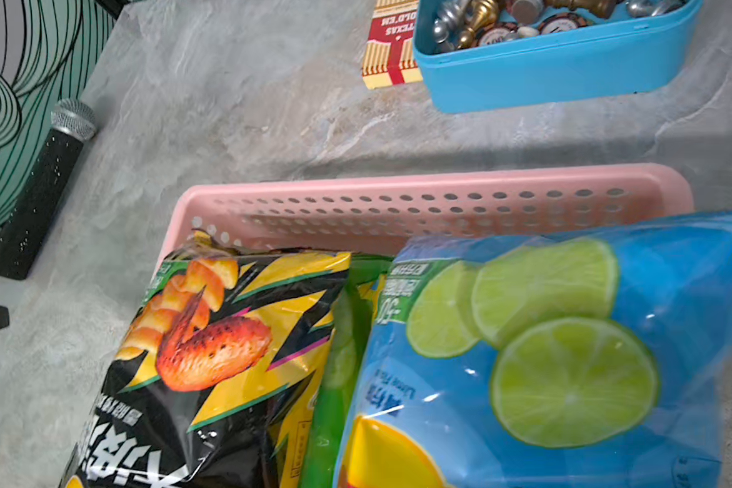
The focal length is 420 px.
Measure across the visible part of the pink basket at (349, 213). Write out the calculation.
Real size ≈ 33.7 cm
Opposite edges: (169, 226), (692, 200)
Size in the image = √((692 - 169)² + (226 - 200)²) = 524 px
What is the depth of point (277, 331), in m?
0.206
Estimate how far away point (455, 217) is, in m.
0.279
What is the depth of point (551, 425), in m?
0.126
